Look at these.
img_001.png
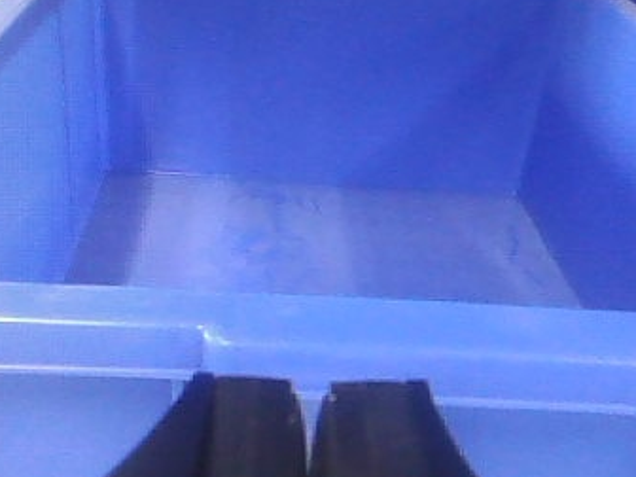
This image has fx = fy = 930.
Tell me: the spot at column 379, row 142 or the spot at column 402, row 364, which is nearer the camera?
spot at column 402, row 364

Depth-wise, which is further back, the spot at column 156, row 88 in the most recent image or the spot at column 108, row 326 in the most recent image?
spot at column 156, row 88 in the most recent image

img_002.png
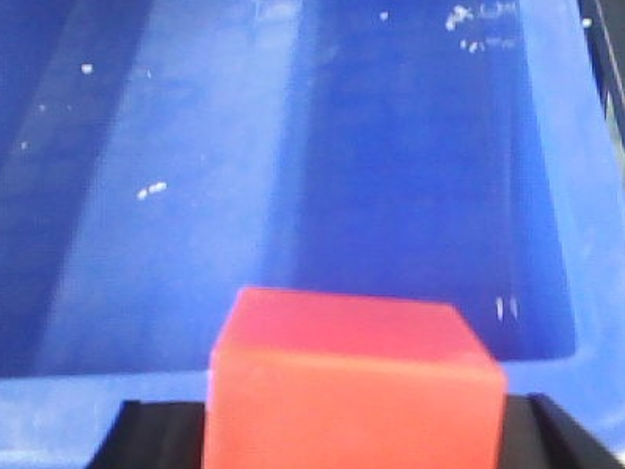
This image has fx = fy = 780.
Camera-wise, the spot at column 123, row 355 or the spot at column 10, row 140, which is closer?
spot at column 123, row 355

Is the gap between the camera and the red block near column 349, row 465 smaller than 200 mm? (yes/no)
Yes

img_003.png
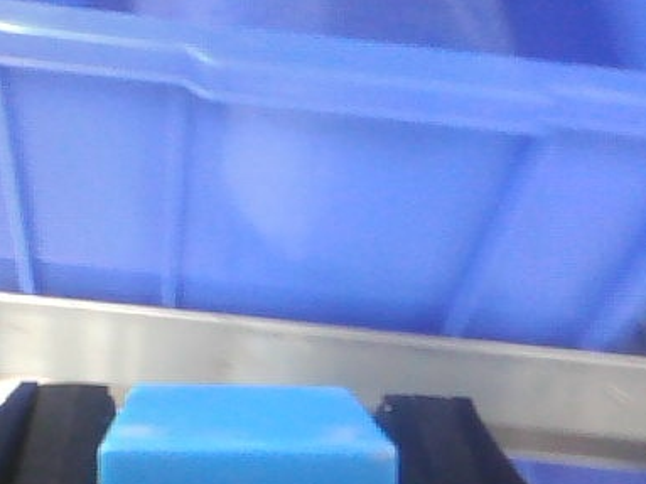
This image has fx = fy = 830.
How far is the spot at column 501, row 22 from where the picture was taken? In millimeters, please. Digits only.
650

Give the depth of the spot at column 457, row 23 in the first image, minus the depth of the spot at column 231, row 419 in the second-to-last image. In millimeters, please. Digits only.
557

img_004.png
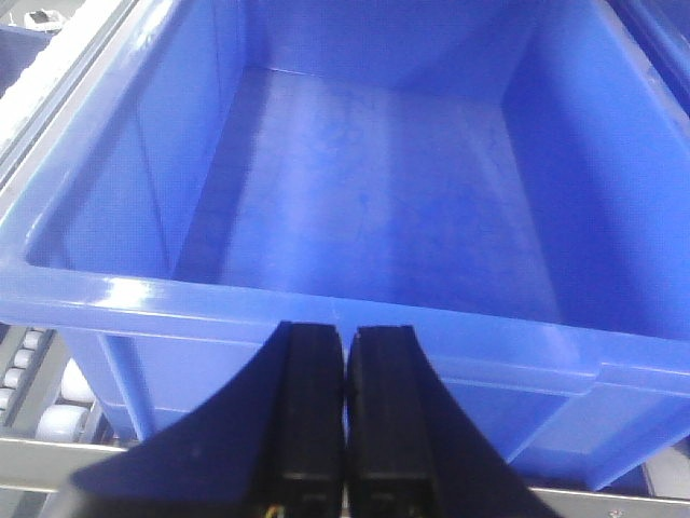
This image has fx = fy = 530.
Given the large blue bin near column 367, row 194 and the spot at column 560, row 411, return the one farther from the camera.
large blue bin near column 367, row 194

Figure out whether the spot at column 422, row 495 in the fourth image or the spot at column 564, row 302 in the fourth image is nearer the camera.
spot at column 422, row 495 in the fourth image

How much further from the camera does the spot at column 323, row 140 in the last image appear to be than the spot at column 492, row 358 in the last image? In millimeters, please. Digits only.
348

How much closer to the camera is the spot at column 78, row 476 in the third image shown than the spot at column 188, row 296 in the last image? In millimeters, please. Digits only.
112

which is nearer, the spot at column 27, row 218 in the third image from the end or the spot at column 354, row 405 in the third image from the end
spot at column 354, row 405 in the third image from the end

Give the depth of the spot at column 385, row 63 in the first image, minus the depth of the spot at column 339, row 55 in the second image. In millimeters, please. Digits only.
128

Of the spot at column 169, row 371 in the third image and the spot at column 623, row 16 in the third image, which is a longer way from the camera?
spot at column 623, row 16 in the third image

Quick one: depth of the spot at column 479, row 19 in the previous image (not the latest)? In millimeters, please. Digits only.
653

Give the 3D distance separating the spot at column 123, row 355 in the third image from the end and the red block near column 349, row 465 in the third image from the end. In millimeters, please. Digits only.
338

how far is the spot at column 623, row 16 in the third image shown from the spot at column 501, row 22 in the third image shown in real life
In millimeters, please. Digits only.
174

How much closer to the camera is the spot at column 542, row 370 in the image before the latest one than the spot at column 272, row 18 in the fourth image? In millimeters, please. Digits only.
158

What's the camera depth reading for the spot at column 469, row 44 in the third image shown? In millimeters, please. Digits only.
629

